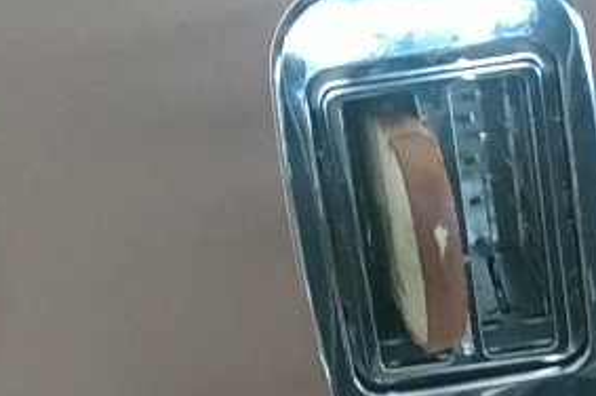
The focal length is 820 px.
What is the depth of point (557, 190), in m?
0.40
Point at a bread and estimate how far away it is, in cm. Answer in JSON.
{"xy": [411, 190], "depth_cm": 34.7}
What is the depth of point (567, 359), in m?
0.41
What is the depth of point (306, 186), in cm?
39.8
